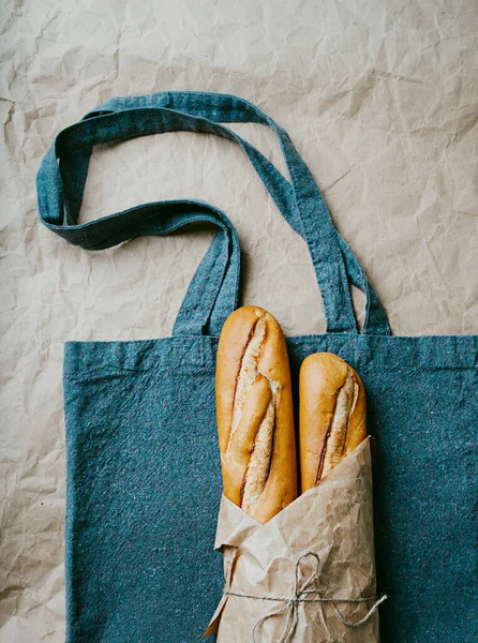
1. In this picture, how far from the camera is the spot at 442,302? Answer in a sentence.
I'd estimate 0.914 m.
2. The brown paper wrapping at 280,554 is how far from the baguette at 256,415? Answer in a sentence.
I get 0.119 m.
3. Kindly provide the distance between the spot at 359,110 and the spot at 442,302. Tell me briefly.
0.214 m
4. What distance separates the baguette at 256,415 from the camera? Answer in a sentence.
The baguette at 256,415 sits about 0.806 m away.
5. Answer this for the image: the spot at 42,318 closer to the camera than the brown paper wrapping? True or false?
false
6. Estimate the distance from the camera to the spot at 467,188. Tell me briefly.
0.933 m from the camera.
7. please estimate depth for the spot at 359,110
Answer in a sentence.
I'd estimate 0.946 m.
